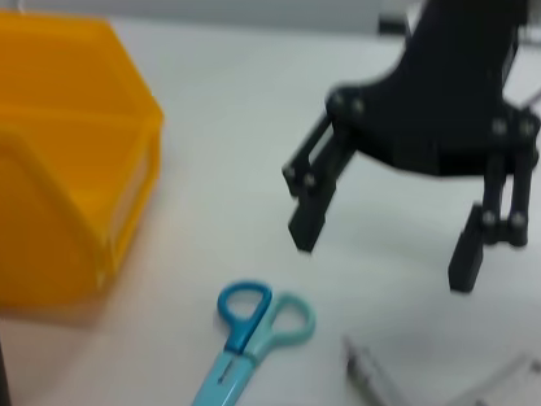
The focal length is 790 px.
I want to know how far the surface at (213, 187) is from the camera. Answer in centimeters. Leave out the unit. 53.5
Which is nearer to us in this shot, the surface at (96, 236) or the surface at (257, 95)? surface at (96, 236)
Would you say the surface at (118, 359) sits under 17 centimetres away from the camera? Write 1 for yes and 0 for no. 0
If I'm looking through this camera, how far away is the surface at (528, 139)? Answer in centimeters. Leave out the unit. 31.7
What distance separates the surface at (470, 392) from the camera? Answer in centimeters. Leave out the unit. 38.3
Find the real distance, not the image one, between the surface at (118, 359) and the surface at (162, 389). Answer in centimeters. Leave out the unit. 3.1
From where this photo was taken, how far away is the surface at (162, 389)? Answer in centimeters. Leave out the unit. 37.9
